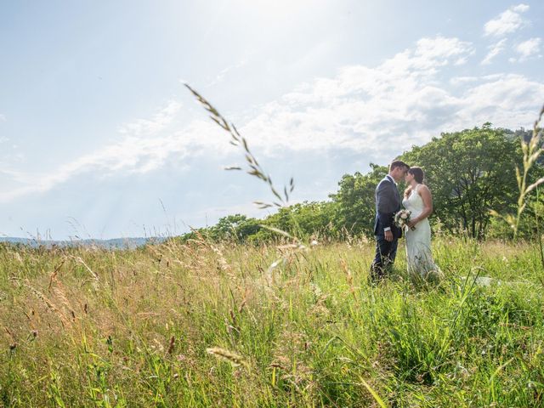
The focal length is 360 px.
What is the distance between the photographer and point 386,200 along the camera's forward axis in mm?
6562

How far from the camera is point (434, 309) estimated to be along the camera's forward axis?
3.54 metres

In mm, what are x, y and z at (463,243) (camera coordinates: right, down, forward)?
(4419, 911, 8273)

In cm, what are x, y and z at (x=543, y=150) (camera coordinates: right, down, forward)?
(94, -18, 125)

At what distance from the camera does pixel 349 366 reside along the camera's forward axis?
236cm

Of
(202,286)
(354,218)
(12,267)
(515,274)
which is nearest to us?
(202,286)

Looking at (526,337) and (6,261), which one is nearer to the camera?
(526,337)

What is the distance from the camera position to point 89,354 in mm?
2840

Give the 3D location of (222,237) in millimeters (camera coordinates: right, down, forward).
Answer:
(-1198, 809, 8648)

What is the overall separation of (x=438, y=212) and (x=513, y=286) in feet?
96.3

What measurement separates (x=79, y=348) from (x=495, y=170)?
33837mm

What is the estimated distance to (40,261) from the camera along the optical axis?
7.58 metres

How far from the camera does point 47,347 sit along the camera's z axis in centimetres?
302

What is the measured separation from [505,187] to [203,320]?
109 ft

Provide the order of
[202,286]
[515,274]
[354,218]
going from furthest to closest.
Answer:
[354,218] > [515,274] > [202,286]

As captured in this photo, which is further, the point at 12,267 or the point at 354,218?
the point at 354,218

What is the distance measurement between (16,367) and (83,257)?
5.16 m

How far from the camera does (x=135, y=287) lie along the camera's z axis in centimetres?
398

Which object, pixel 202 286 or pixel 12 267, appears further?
pixel 12 267

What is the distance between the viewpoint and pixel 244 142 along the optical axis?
121 cm

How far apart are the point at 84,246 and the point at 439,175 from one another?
29.8 metres

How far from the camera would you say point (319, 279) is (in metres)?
4.87

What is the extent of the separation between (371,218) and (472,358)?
3006 centimetres
